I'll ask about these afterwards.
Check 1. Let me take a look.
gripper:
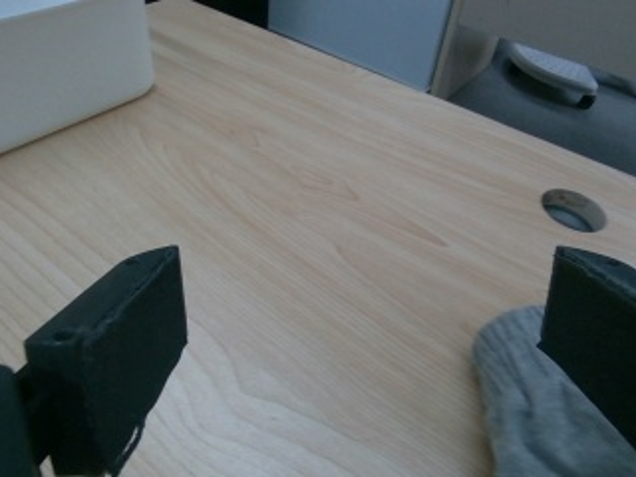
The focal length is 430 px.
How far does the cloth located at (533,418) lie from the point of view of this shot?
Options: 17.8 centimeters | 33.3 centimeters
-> 17.8 centimeters
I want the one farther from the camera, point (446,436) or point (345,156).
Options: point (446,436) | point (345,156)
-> point (345,156)
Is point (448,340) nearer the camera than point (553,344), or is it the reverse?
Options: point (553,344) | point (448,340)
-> point (553,344)
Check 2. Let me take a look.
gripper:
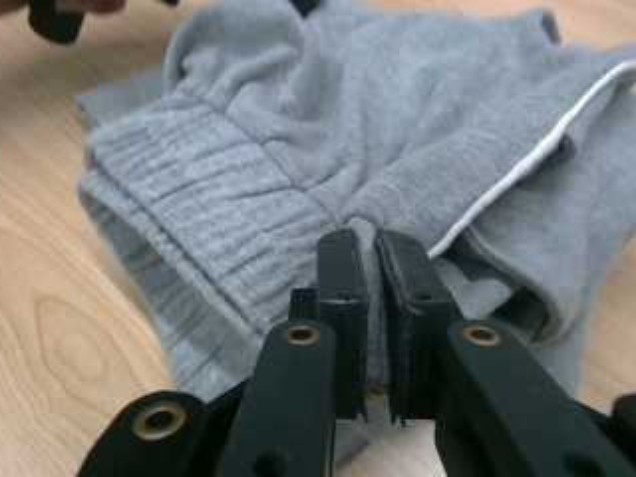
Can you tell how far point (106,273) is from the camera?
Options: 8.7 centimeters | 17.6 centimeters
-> 17.6 centimeters
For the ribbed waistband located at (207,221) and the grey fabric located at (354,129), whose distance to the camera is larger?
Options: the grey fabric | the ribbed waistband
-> the grey fabric
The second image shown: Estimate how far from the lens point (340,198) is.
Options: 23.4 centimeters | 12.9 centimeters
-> 12.9 centimeters
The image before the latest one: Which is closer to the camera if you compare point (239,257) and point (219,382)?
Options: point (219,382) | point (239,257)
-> point (219,382)
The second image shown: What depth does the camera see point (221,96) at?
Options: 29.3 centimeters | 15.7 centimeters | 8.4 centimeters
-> 15.7 centimeters
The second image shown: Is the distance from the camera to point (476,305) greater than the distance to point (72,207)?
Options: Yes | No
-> No
